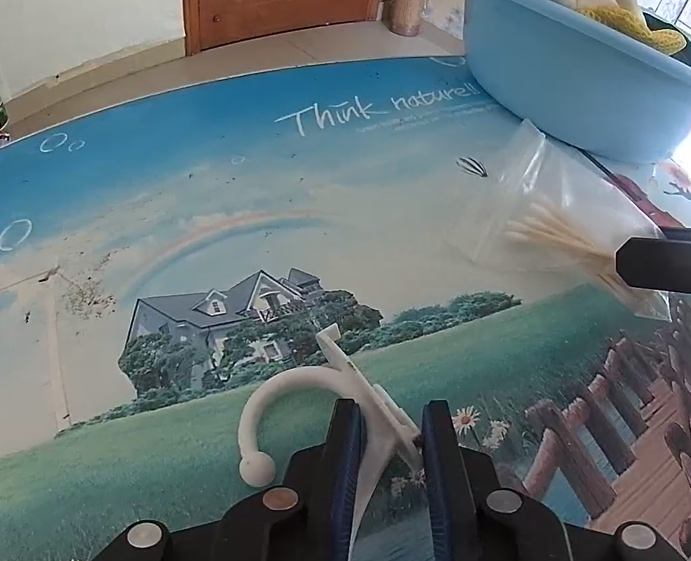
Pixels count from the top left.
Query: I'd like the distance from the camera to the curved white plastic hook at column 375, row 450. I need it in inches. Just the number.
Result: 5.0
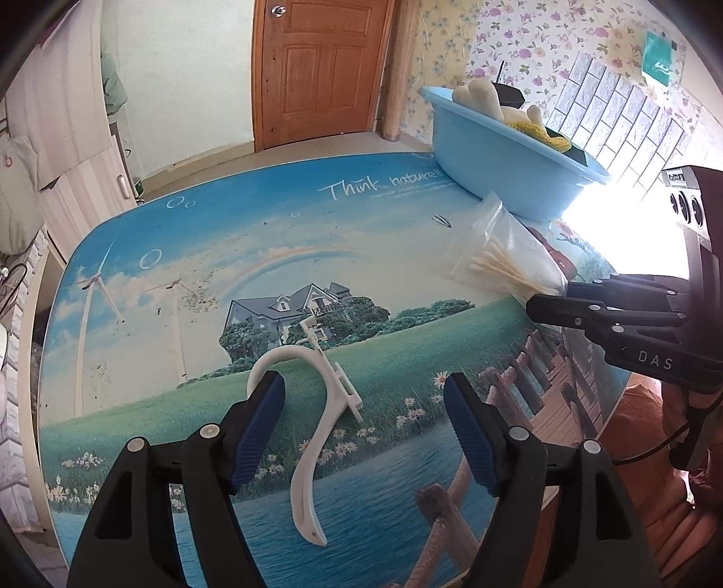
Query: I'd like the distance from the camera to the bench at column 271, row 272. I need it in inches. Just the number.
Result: 6.7
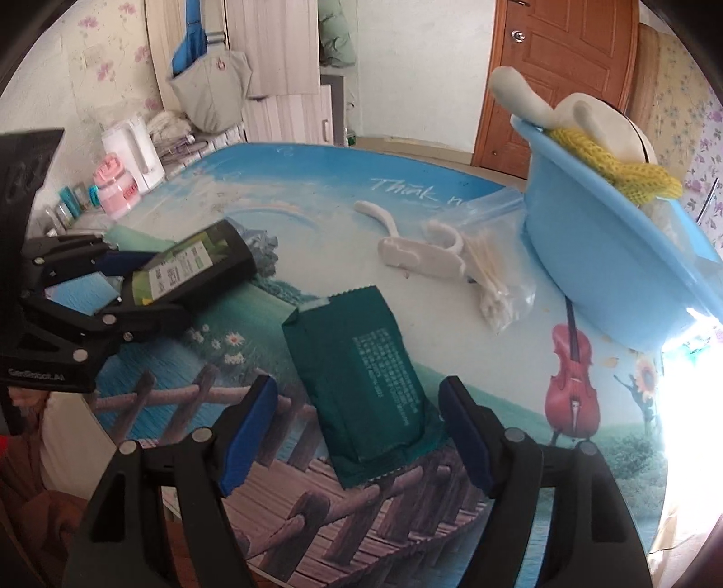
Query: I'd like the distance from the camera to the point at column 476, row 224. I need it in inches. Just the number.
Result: 6.7
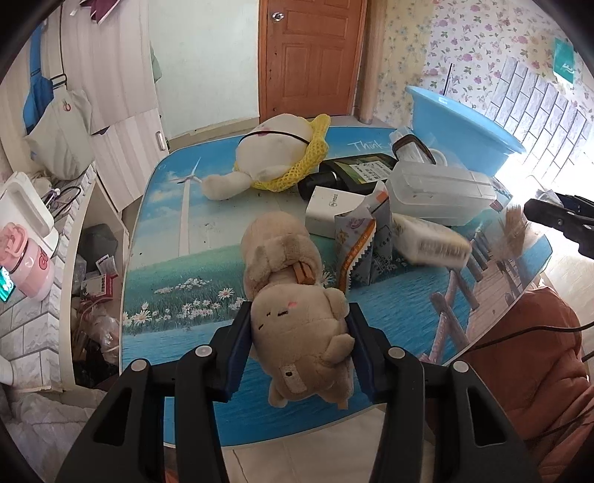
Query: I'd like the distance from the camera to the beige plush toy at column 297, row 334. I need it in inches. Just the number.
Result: 3.5
